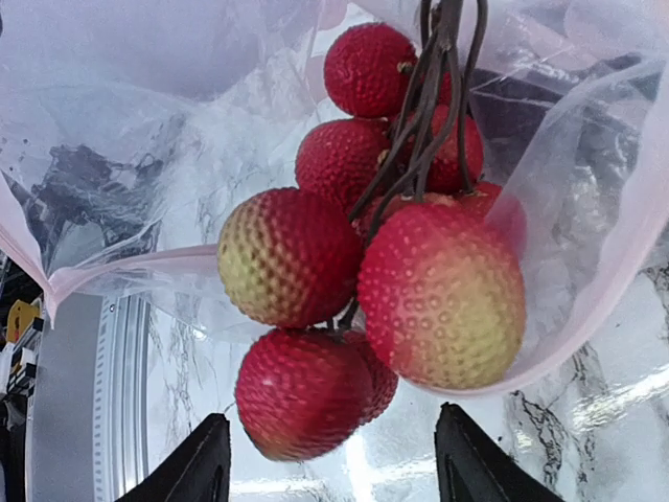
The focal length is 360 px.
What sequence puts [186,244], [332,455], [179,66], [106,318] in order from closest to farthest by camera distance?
1. [332,455]
2. [186,244]
3. [106,318]
4. [179,66]

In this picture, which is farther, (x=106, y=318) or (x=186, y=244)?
(x=106, y=318)

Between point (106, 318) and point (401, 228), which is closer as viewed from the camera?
point (401, 228)

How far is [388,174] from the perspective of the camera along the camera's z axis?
4.37 inches

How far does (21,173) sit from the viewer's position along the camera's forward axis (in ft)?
0.976

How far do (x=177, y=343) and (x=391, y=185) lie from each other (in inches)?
10.29

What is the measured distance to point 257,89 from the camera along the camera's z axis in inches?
16.16

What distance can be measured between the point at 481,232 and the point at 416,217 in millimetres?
14

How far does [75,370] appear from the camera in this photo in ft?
1.376

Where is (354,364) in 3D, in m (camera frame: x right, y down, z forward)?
(0.007, 0.029, 0.085)

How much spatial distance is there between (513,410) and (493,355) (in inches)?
4.14

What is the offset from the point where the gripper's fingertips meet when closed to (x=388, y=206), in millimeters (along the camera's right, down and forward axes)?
(17, -64, 11)

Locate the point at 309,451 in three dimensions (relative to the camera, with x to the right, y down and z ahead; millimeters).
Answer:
(-4, 51, 81)

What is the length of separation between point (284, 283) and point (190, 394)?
0.236m

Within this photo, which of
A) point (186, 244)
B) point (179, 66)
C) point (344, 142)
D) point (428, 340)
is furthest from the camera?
point (179, 66)

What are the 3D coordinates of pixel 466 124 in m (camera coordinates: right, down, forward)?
(0.051, -0.045, 0.119)

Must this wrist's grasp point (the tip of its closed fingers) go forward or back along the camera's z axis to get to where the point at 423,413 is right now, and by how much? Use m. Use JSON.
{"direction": "forward", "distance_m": 0.067}

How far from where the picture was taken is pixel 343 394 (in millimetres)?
81

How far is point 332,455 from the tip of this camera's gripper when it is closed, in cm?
10.4

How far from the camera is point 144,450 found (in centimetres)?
26.6

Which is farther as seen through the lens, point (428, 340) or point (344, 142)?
point (344, 142)

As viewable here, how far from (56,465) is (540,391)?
0.618 m

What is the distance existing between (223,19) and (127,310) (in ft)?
1.348

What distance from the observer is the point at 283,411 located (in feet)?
0.258

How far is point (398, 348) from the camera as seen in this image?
6.9cm

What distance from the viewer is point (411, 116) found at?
0.113 meters

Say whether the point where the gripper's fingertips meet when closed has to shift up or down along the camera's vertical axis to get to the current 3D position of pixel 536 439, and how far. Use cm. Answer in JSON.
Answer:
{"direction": "down", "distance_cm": 3.3}
